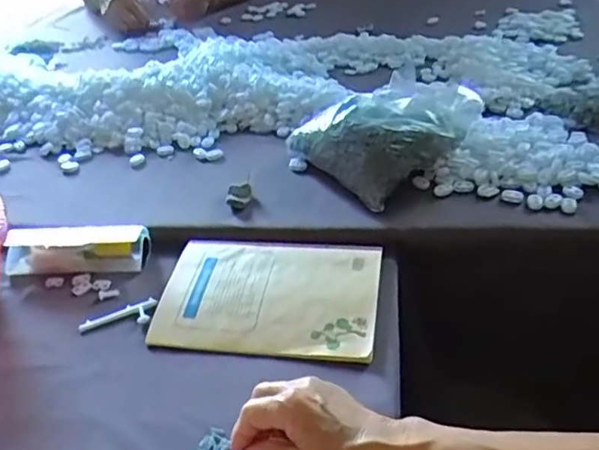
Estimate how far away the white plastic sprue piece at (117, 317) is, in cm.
58.6
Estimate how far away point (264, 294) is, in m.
0.582
